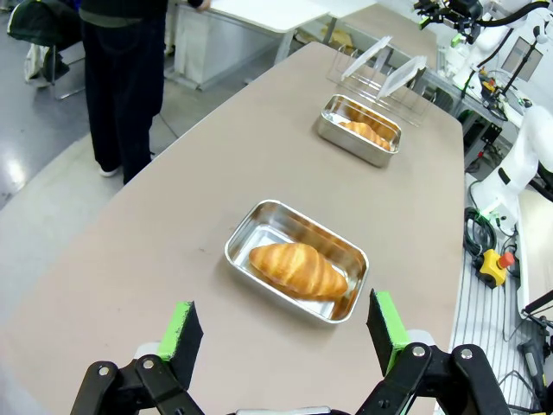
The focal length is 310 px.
(1) Longest side of the golden croissant @ (292, 265) — how long?
Solution: 13.8 centimeters
(2) If I'm looking through this camera, how far away is the golden croissant @ (292, 265)?
Solution: 42.2 centimeters
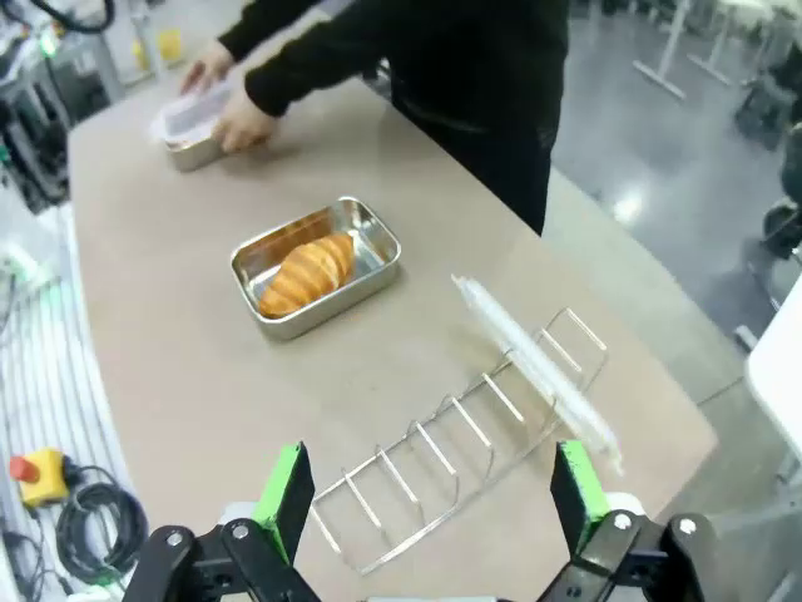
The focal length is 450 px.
(3) Longest side of the croissant — how long?
Solution: 12.6 centimeters
(4) If I'm looking through this camera, how far away is the croissant?
Solution: 51.6 centimeters
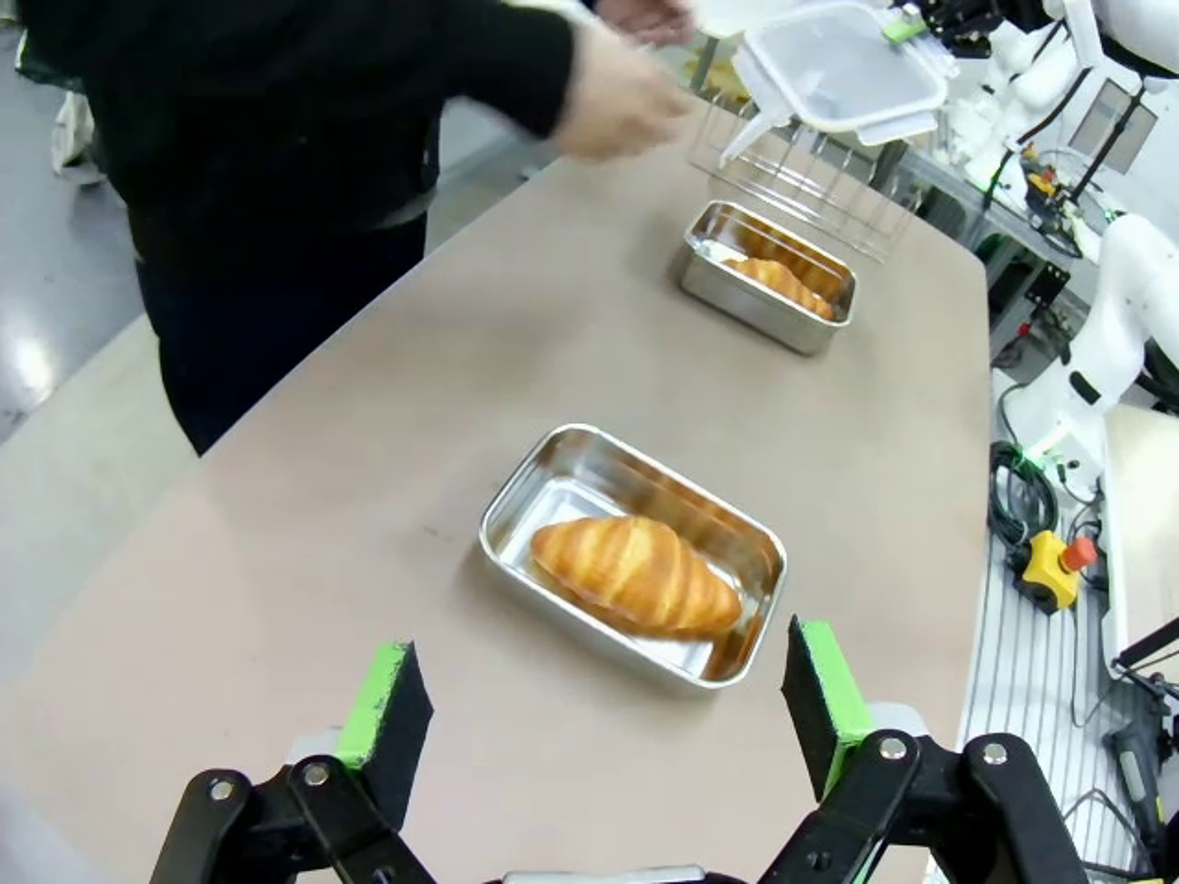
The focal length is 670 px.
(5) If I'm looking through this camera, how far away is the golden croissant @ (629, 569)?
Solution: 41.9 centimeters
